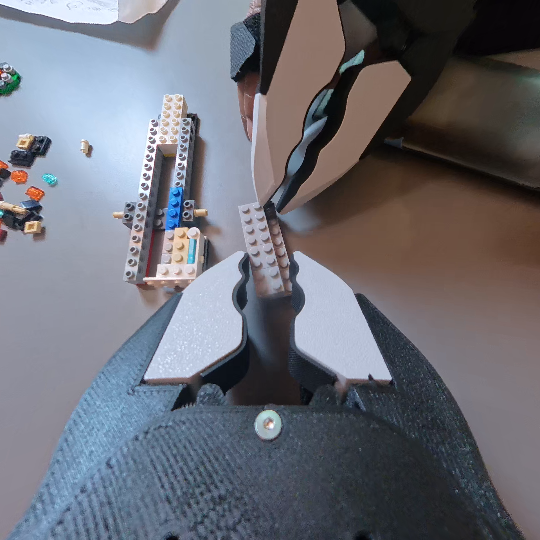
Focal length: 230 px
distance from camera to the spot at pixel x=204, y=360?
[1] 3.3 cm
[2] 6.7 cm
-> [2]
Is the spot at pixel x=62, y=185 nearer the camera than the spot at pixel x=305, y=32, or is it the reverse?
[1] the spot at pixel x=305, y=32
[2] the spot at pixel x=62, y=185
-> [1]
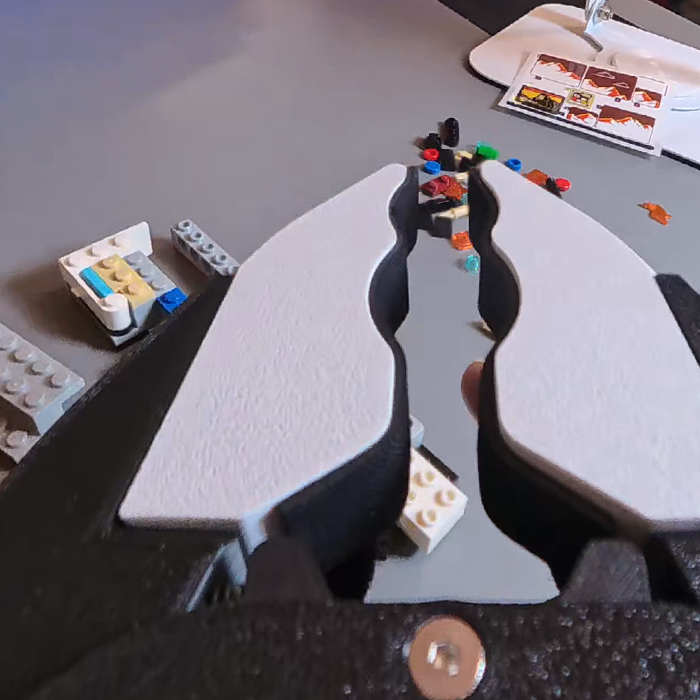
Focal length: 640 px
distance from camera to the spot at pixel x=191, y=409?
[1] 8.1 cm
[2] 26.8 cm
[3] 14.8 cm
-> [1]
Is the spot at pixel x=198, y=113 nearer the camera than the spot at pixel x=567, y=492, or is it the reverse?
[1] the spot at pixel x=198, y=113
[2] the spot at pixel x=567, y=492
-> [2]
